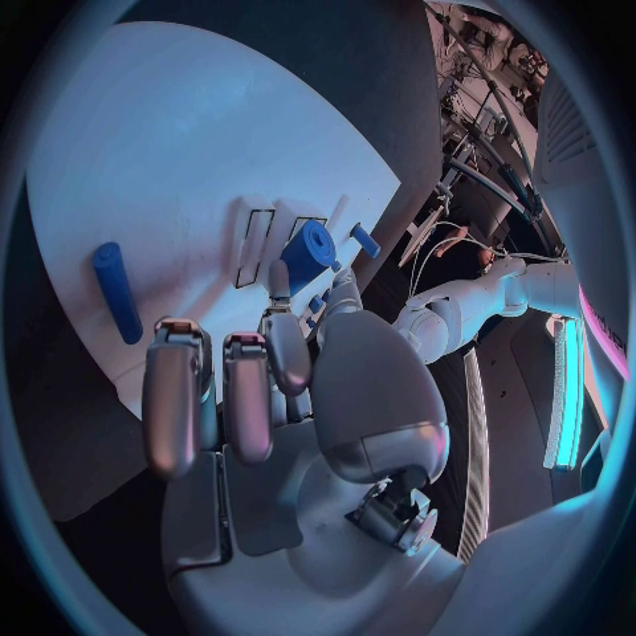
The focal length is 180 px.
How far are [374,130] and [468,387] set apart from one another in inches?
121.29

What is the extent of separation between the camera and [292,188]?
11.9 cm

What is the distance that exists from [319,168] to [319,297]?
8.20 inches

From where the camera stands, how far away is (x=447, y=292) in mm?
298

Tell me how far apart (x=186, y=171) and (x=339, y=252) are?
0.724ft

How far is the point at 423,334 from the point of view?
28.2 cm

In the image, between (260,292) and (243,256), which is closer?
(243,256)

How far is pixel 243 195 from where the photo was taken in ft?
0.311

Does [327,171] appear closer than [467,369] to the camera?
Yes

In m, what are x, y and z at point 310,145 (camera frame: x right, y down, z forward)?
(-0.002, -0.096, 0.102)

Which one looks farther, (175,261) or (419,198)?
(419,198)

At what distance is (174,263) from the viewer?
0.282ft

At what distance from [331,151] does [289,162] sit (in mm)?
42

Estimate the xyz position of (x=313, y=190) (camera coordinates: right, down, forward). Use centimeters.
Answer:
(0.0, -8.6, 13.6)

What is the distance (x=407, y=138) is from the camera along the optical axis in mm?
177

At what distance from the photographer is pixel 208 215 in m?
0.086

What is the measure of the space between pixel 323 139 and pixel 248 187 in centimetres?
6.3

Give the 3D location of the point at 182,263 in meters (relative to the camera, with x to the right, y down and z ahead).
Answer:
(-0.081, -0.027, 0.091)

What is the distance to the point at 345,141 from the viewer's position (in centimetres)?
11.9

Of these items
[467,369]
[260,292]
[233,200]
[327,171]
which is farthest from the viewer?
[467,369]

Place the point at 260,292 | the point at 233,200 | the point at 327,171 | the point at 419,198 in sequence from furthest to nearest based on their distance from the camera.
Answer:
the point at 419,198 > the point at 260,292 > the point at 327,171 > the point at 233,200

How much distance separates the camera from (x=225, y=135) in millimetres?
64

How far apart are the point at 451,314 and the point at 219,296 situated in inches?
15.07
